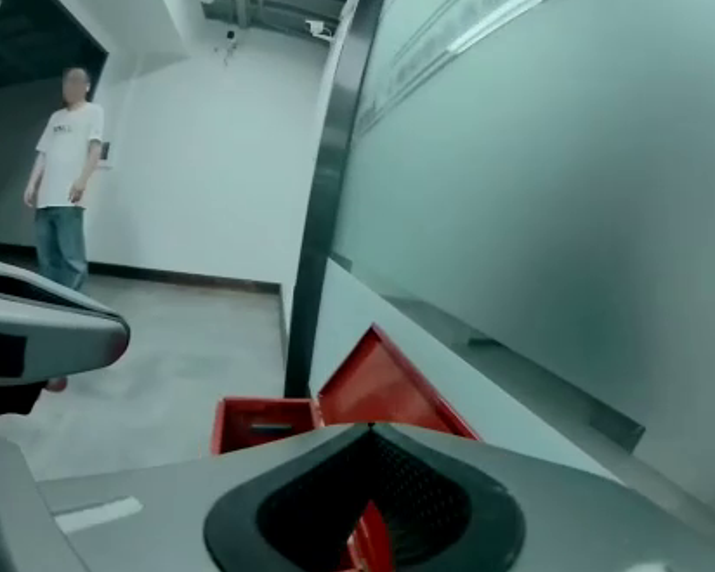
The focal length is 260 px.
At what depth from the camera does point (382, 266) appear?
0.536 metres

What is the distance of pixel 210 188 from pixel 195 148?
0.494m

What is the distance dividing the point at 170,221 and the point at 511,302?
336.8 cm

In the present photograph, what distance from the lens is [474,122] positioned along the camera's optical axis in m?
0.297

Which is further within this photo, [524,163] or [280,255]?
[280,255]

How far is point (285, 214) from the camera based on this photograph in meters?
2.955

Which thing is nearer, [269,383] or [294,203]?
[269,383]

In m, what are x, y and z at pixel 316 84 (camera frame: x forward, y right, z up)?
(2.659, -0.504, 2.399)

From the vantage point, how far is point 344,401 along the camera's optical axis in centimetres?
44.6

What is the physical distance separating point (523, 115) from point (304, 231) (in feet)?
2.897

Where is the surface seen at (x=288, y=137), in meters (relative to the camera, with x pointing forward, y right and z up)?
(2.748, -0.796, 1.706)

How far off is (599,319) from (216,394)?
152.4 centimetres

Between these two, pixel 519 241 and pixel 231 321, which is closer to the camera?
pixel 519 241

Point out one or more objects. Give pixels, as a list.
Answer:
- person [72,172]

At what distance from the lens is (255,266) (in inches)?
118.74

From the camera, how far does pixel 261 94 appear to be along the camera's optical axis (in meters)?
2.534

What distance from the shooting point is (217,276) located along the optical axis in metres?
2.910

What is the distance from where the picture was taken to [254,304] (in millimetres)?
2740
